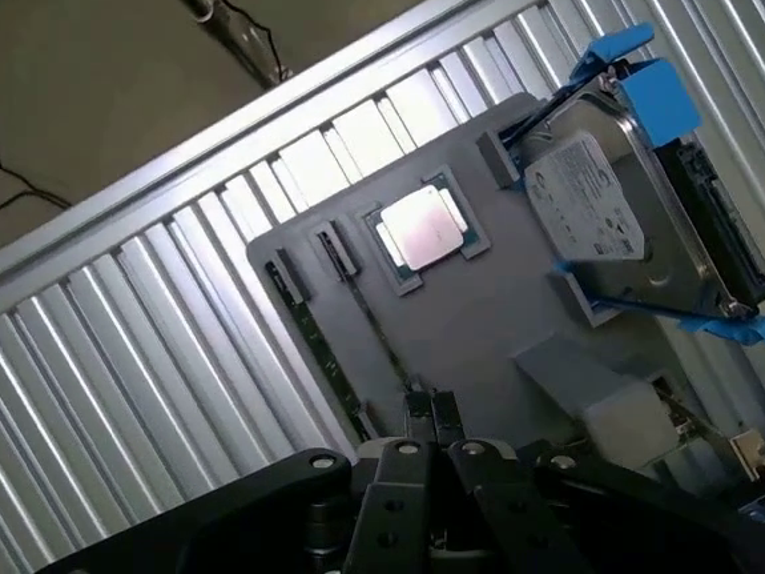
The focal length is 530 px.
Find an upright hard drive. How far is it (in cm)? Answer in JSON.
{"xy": [596, 196], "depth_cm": 22.8}
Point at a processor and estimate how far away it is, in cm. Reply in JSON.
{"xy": [422, 227], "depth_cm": 31.4}
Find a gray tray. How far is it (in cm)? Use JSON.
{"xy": [496, 336], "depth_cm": 32.8}
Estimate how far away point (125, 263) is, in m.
0.348
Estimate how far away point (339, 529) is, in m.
0.100
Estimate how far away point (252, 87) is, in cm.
114.4
